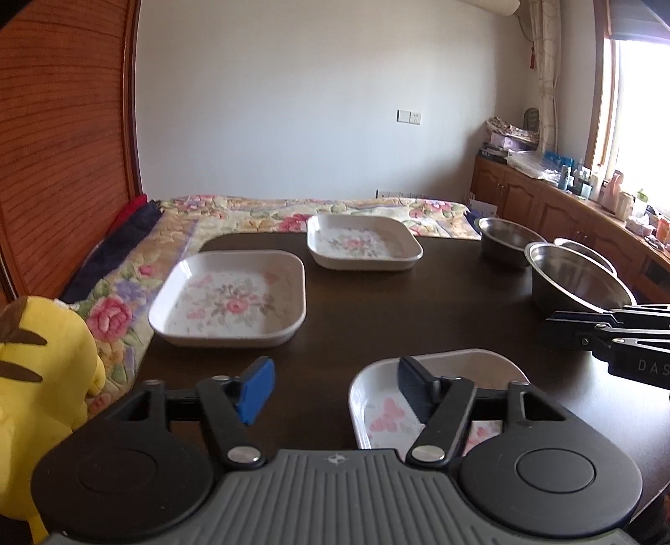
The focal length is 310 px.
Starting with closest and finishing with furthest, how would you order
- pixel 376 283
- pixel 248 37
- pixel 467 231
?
pixel 376 283 → pixel 467 231 → pixel 248 37

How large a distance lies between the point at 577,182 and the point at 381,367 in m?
1.871

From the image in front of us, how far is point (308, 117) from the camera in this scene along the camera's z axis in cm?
174.9

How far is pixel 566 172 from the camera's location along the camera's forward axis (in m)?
1.285

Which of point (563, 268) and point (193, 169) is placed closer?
point (563, 268)

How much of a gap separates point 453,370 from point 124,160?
3.926 feet

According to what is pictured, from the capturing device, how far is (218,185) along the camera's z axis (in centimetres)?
190.3

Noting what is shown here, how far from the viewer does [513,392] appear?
84mm

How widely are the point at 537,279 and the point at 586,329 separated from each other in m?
0.140

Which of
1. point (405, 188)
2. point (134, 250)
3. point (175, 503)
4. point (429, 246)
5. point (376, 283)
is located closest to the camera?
point (175, 503)

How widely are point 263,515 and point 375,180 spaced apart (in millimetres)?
2168

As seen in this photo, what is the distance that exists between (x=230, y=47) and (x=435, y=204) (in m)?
1.574

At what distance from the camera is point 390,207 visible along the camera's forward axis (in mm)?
1319

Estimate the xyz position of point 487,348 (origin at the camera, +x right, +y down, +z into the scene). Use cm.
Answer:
(13.7, 5.2, 26.5)

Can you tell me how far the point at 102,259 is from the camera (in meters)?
0.651

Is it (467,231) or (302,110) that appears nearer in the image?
(467,231)

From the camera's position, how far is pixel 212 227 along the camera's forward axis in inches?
40.29

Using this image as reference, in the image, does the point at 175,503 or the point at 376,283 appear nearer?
the point at 175,503

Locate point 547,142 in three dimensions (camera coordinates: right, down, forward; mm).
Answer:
(1368, -990, 1550)

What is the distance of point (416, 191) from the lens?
2.119 meters

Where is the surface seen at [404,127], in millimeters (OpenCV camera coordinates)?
(429, -1102, 1852)

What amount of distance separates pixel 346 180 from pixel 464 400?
2.090 m

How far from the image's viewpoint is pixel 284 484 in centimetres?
5.1
